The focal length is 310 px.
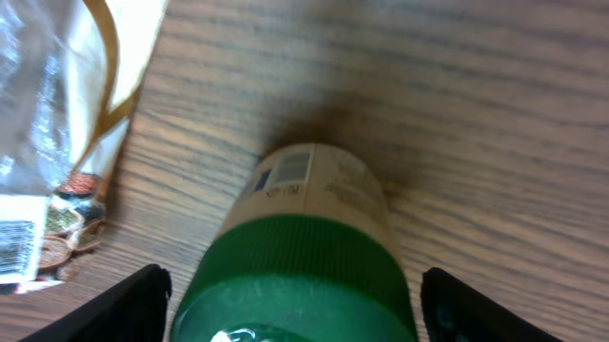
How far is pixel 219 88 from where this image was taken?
5.32 inches

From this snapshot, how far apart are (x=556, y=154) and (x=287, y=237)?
0.129m

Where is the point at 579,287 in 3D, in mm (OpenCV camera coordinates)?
(145, 62, 161)

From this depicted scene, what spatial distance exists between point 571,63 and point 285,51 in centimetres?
11.0

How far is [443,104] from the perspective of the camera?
5.06 inches

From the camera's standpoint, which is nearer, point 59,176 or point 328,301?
point 328,301

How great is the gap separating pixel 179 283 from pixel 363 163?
0.136 m

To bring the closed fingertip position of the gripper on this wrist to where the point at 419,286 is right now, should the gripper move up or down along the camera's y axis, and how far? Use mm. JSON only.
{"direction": "down", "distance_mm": 30}

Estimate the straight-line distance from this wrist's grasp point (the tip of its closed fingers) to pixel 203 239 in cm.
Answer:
9.5

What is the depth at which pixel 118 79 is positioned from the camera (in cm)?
13.1

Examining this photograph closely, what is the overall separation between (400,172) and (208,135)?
91 millimetres

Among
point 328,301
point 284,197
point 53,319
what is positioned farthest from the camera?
point 53,319

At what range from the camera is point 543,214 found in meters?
0.145

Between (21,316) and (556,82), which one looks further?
(21,316)

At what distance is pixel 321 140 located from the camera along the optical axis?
0.140 meters

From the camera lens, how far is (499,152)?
13.5 cm

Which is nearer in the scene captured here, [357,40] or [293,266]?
[293,266]

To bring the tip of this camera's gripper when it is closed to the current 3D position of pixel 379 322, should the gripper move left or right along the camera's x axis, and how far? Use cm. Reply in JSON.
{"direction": "right", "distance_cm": 1.7}

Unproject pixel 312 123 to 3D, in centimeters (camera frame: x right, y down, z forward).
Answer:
(0.5, -2.1, 13.8)

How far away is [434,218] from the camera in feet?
0.498

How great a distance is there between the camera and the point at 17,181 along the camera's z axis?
4.79 inches

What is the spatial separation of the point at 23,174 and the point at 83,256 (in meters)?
0.053

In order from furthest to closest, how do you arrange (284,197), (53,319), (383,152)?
(53,319)
(383,152)
(284,197)

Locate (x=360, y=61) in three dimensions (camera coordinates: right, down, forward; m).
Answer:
(0.024, -0.044, 0.125)

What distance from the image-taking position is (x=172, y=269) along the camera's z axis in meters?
0.185

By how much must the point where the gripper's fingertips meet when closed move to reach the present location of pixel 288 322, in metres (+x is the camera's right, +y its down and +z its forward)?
(-0.003, -0.003, -0.030)

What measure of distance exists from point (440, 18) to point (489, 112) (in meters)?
0.044
